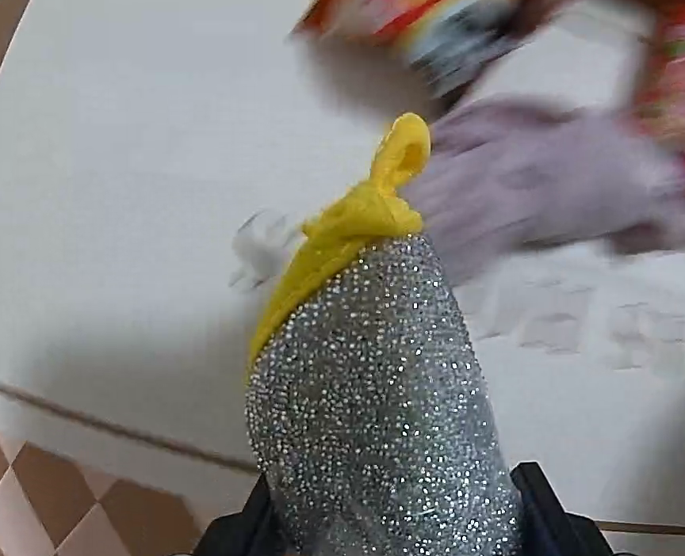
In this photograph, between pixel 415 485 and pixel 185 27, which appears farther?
pixel 185 27

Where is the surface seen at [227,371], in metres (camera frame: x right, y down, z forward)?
(-0.041, 0.032, 0.167)

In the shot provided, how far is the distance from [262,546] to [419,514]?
0.098 feet

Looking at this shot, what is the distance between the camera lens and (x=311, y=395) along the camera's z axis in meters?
0.080

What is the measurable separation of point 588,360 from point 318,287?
120 mm

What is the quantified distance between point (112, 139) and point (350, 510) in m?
0.167

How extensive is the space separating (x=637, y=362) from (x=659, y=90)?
0.359 feet

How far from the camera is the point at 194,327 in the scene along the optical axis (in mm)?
169

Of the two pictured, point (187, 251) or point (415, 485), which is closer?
point (415, 485)

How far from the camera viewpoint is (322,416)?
0.258 ft

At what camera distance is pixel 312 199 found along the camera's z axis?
165 mm

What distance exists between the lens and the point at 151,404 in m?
0.170

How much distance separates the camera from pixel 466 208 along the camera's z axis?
0.156 metres

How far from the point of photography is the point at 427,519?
73mm

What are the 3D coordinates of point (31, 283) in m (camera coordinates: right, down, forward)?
(-0.133, -0.003, 0.177)

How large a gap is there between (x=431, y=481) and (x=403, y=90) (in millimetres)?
136

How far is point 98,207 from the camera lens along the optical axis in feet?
0.573

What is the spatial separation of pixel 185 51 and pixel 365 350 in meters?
0.157

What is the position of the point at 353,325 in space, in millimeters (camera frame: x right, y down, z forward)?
(2, 8, 79)

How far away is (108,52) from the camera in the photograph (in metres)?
0.179

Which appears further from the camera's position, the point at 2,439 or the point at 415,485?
the point at 2,439
